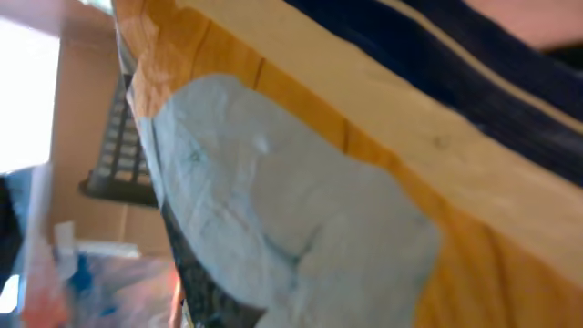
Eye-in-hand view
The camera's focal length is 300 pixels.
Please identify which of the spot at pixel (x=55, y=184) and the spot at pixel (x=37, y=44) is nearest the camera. the spot at pixel (x=37, y=44)
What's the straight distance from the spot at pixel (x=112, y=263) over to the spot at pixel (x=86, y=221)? 15.1 centimeters
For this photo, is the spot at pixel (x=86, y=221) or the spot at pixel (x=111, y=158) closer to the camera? the spot at pixel (x=111, y=158)
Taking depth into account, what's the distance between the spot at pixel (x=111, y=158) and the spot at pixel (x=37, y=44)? 43.4 centimeters
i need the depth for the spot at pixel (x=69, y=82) 76.0 centimeters
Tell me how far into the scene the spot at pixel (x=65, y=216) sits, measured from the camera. 84.6 centimeters
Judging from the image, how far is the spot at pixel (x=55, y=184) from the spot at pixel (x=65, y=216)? 9.8 centimeters
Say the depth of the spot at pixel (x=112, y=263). 90.1 centimeters
